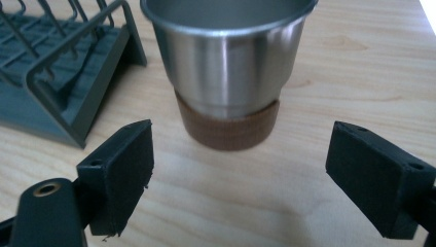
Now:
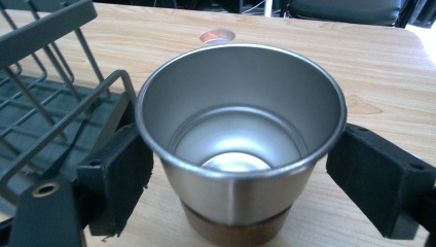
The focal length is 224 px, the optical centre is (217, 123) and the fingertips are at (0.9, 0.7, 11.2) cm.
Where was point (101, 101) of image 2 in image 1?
[104, 32]
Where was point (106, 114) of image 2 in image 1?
[109, 44]
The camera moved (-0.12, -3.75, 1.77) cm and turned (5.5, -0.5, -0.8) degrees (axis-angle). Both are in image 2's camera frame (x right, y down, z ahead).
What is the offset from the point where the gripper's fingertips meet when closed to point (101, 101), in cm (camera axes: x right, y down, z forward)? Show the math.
In image 1: (104, 32)
Lens distortion: small
Corrected for the turn = (104, 32) rotated by (-5.5, 0.5, 0.8) degrees = (111, 55)
Shift in y = 55 - 101 = -46 px
Pixels from centre = 55 - 123 = -68 px
Depth = (focal length · move down - pixels from centre · move ahead) / shift = (224 · (-3.75) - (-68) · 1.77) / (-46) = (-840 - (-120.36)) / (-46) = -719.64 / (-46) = 15.6 cm
Right of the camera = (x - centre x) · depth / focal length = (101 - 217) · 15.6 / 224 = -8.1 cm
Down from the camera = (y - centre y) · depth / focal length = (101 - 123) · 15.6 / 224 = -1.5 cm
Offset = (right, down, depth) - fingertips = (-8.1, -1.5, 15.6) - (0.9, 0.7, 11.2) = (-9.0, -2.2, 4.4) cm
Would closing now pinch that exact spot? no
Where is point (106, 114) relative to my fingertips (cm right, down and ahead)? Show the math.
In image 1: (109, 44)
Lens distortion: small
Corrected for the turn = (109, 44) rotated by (-5.5, 0.5, 0.8) degrees = (115, 66)
Shift in y = 66 - 114 = -48 px
Pixels from centre = 66 - 123 = -57 px
Depth = (focal length · move down - pixels from centre · move ahead) / shift = (224 · (-3.75) - (-57) · 1.77) / (-48) = (-840 - (-100.89)) / (-48) = -739.11 / (-48) = 15.4 cm
Right of the camera = (x - centre x) · depth / focal length = (106 - 217) · 15.4 / 224 = -7.6 cm
Down from the camera = (y - centre y) · depth / focal length = (114 - 123) · 15.4 / 224 = -0.6 cm
Offset = (right, down, depth) - fingertips = (-7.6, -0.6, 15.4) - (0.9, 0.7, 11.2) = (-8.5, -1.3, 4.2) cm
Would closing now pinch that exact spot? no
